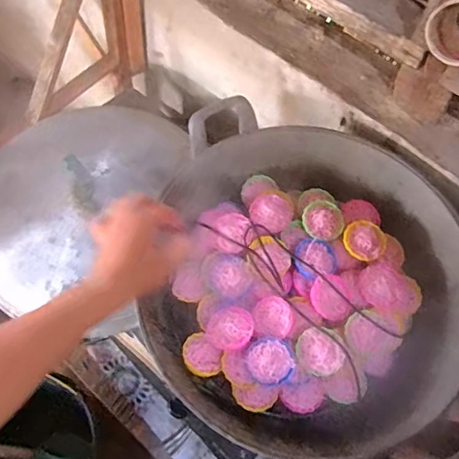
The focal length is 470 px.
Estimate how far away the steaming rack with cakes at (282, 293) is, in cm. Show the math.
Edge pixels: (171, 290), (421, 290)
Physical size ≈ 35.8 cm
Size in pixels = 421 − 171 = 250 px
Depth = focal length × physical size ÷ size in pixels = 470 × 35.8 ÷ 250 = 67.3 cm
